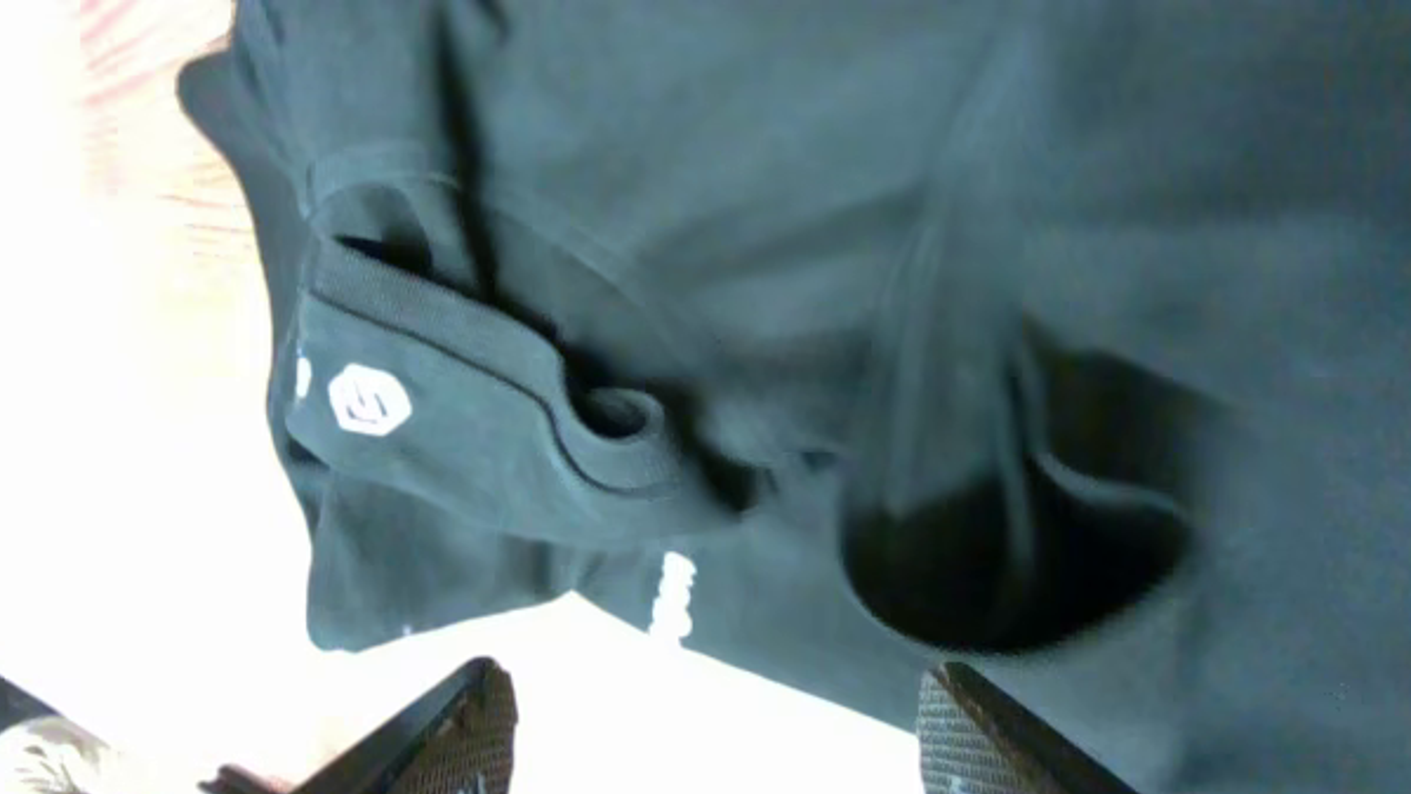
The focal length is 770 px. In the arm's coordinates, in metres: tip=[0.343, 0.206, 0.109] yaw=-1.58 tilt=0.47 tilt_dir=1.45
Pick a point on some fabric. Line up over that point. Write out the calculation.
Fabric: pixel (933, 307)
Spot straight below the gripper: (885, 465)
Error right in the picture ≈ 0.005 m
Error up in the picture ≈ 0.032 m
Picture right, in the arm's axes = (cos(yaw), sin(yaw)) = (cos(-1.58), sin(-1.58)) = (-0.009, -1.000)
Picture up, in the arm's axes = (-sin(yaw), cos(yaw)) = (1.000, -0.009)
Move = error right × picture right + error up × picture up = 0.005 × (-0.009, -1.000) + 0.032 × (1.000, -0.009) = (0.032, -0.005) m
Goal = tip + move = (0.343, 0.206) + (0.032, -0.005) = (0.375, 0.201) m
Length of the move = √(0.032² + (-0.005)²) = 0.032 m
Already lined up (within 0.02 m)? 0.032 ≥ 0.02, so no
